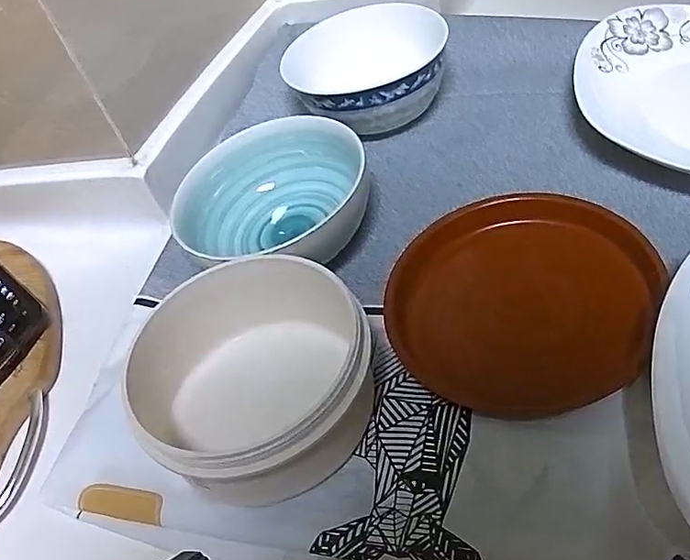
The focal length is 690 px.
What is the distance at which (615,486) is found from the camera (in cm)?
26.6

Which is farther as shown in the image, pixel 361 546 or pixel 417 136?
pixel 417 136

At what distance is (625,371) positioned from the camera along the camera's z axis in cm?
29.8

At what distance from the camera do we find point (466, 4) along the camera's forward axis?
0.61 m

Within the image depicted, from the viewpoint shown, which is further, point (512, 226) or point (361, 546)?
point (512, 226)

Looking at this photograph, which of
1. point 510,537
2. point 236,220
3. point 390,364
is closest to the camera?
point 510,537

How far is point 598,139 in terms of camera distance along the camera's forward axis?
43.8cm

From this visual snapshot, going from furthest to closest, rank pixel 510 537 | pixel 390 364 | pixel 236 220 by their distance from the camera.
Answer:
pixel 236 220 → pixel 390 364 → pixel 510 537

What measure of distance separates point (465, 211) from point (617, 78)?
0.611 ft

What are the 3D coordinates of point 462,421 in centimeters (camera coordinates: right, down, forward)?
(5.4, 6.5, 30.9)

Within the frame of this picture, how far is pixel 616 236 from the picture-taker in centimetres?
36.0

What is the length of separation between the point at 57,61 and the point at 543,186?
36.5 cm

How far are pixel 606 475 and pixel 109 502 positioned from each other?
0.818ft

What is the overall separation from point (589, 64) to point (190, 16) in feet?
1.02

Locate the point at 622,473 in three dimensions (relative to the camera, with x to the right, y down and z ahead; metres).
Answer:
(0.119, 0.082, 0.269)

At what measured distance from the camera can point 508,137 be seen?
18.30 inches

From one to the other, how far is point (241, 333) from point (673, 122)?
0.32 m

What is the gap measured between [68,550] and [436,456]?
215 mm

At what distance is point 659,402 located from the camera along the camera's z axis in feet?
0.85

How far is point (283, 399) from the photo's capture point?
0.33 metres

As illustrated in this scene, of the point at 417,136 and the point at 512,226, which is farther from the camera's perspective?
the point at 417,136

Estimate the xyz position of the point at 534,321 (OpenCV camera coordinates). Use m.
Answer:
(0.097, 0.020, 0.344)

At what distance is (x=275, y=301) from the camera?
0.36 m
